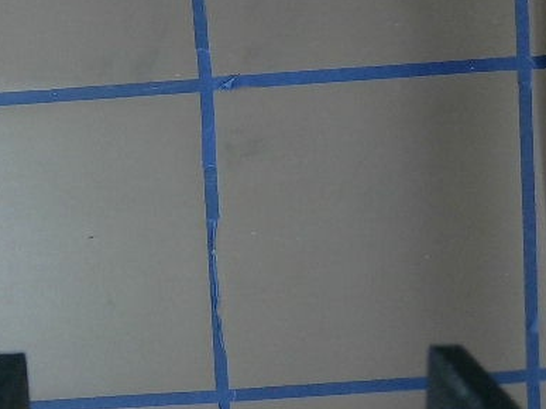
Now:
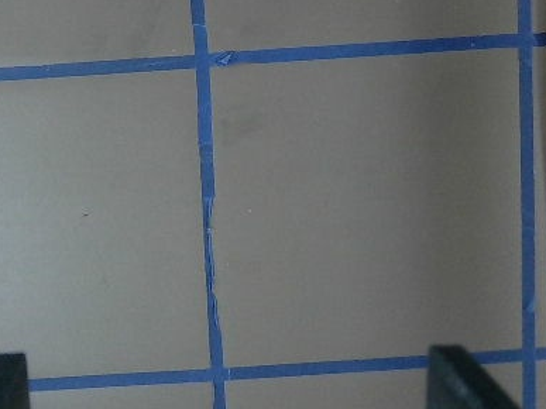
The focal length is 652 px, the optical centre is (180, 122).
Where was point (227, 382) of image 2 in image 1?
[233, 404]
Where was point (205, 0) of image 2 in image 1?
[208, 25]
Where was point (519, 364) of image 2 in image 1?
[524, 385]
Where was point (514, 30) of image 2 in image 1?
[512, 53]
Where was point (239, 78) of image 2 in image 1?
[242, 101]
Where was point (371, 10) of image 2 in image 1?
[372, 34]
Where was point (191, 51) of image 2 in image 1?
[195, 75]
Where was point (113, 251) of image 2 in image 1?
[119, 273]
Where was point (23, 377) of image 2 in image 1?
on the gripper
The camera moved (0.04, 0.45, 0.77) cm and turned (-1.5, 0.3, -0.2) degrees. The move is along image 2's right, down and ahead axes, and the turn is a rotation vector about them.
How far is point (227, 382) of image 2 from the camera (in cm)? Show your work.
In image 1: (233, 404)
Lens distortion: small
Without the rotation = (233, 404) rotated by (1.5, -0.3, 0.2) degrees = (228, 384)
Parallax in y = 384 − 382 = 2 px, too small to triangulate
Depth ≈ 50.0 cm
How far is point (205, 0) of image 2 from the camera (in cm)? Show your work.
In image 1: (208, 25)
Lens distortion: small
Without the rotation = (208, 25) rotated by (1.5, -0.3, 0.2) degrees = (205, 8)
Parallax in y = 8 − 0 = 8 px, too small to triangulate
Depth ≈ 47.6 cm
